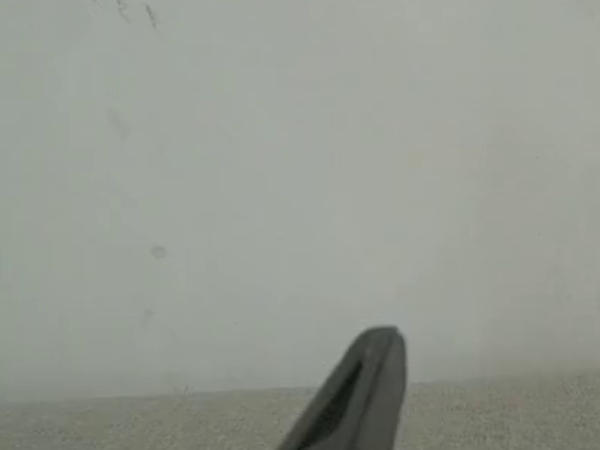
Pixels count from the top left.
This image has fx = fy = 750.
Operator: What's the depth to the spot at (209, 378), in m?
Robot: about 0.561 meters
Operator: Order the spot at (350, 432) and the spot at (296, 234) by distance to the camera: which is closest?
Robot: the spot at (350, 432)
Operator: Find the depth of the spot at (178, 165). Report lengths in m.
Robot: about 0.511 meters
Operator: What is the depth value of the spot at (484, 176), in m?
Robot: about 0.472 meters
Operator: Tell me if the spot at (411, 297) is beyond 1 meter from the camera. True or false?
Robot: false
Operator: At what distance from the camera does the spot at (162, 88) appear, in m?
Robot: about 0.496 meters
